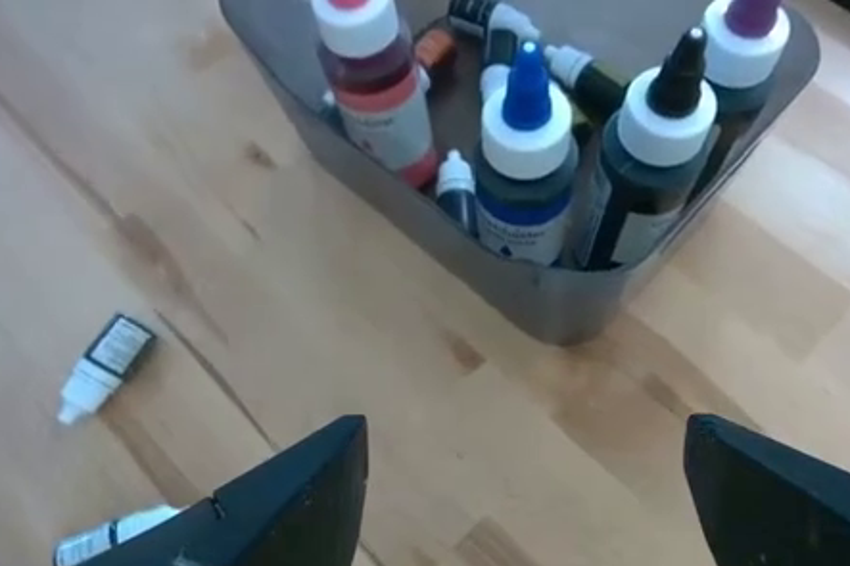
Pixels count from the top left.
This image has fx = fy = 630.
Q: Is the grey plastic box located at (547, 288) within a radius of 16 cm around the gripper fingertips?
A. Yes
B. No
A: A. Yes
